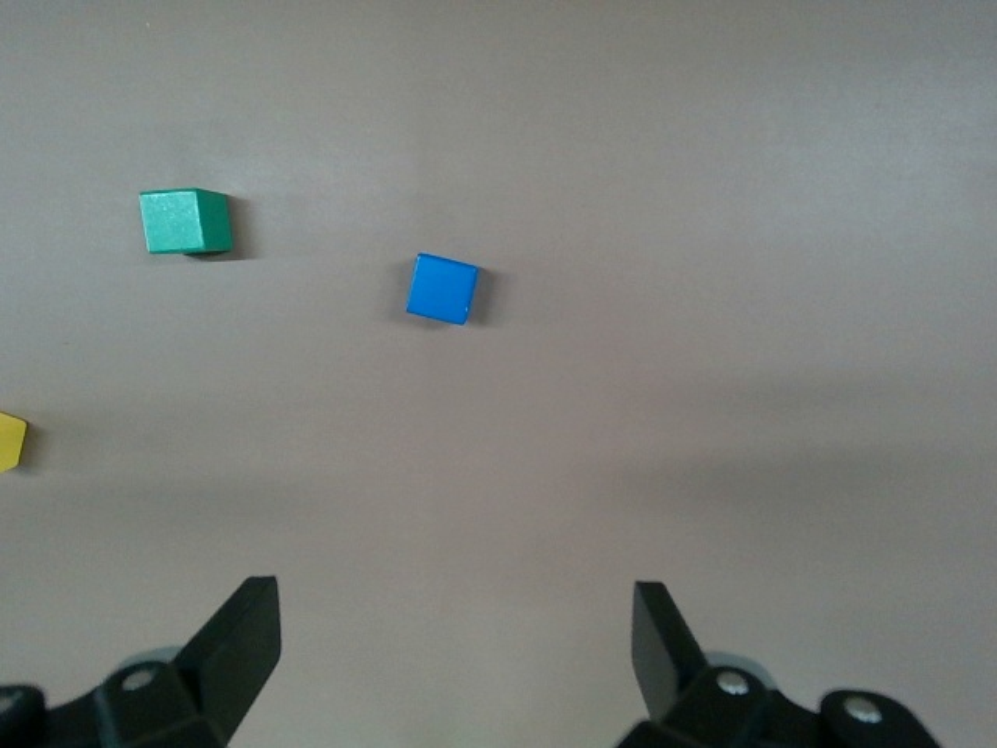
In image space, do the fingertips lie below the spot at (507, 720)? No
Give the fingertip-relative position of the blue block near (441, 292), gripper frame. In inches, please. Left 1.3 inches, then up 3.5 inches, then forward 12.4 inches
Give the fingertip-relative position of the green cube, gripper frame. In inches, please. Left 9.6 inches, then up 5.8 inches, then forward 13.6 inches
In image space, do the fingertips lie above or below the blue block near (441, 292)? Below
